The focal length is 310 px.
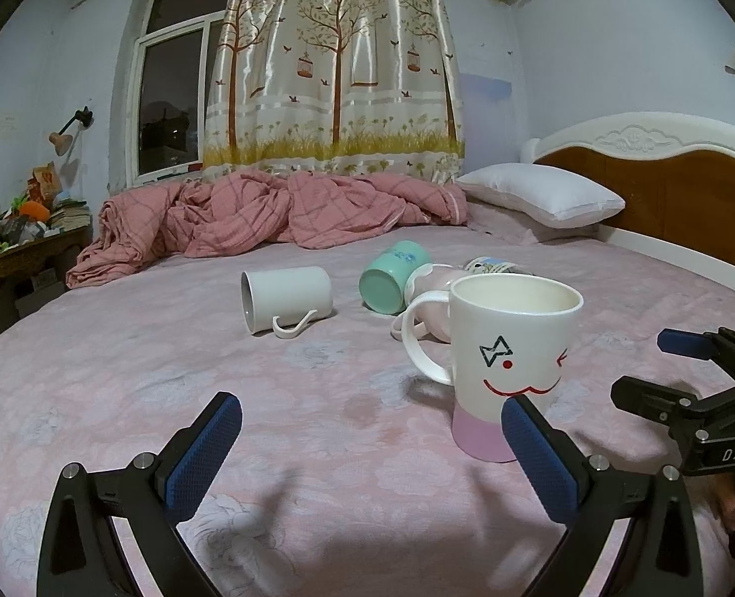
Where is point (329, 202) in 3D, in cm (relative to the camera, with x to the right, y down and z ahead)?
(-13.7, -34.4, 105.6)

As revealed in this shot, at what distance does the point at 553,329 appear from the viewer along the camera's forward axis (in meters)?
0.125

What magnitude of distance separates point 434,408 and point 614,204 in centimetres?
107.2

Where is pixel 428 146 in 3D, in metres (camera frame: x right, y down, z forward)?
(0.267, -0.674, 1.224)

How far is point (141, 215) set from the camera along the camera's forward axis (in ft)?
2.624

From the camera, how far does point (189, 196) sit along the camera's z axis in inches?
37.29

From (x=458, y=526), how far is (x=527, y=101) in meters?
1.864

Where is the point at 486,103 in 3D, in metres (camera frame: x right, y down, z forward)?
(0.609, -1.009, 1.262)

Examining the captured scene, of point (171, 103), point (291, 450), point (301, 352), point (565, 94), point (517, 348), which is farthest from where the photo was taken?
point (171, 103)

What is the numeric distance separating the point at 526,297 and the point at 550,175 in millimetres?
928

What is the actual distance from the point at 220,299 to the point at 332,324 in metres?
0.246

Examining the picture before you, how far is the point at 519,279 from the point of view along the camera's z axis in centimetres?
18.3

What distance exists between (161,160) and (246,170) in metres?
0.728

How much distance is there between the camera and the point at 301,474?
16.1 centimetres

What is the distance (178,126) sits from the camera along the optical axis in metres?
1.210

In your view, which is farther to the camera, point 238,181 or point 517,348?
point 238,181

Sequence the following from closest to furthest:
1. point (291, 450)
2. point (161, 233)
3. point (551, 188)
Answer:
point (291, 450) → point (551, 188) → point (161, 233)

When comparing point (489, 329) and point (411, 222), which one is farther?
point (411, 222)

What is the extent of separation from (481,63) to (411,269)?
1532mm

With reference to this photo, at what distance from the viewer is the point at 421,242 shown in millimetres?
882

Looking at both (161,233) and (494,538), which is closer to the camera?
(494,538)

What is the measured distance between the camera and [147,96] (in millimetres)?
1104

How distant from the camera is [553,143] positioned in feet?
3.728
